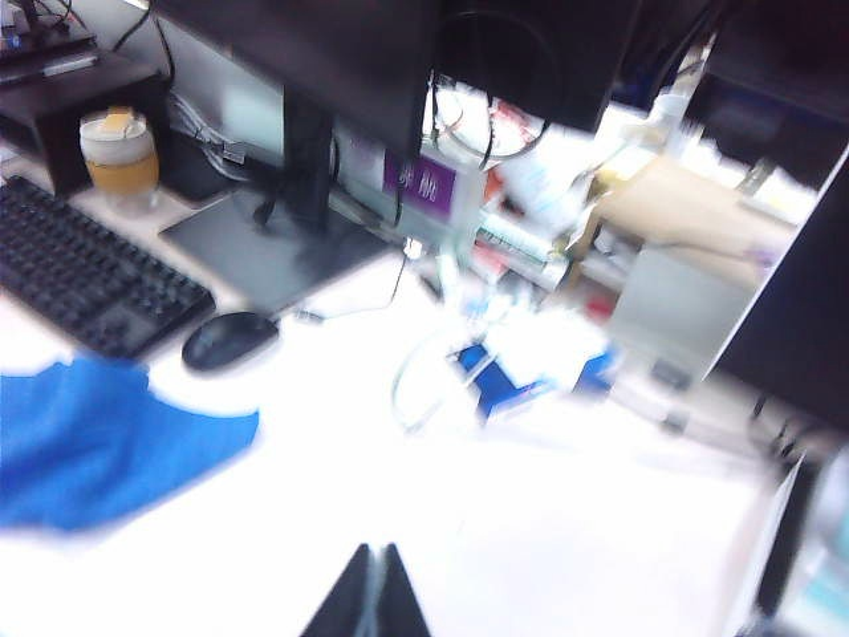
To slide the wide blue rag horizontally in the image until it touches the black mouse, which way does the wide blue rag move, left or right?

Right.

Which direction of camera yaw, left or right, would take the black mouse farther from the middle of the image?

Right.

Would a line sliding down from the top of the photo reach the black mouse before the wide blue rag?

Yes.

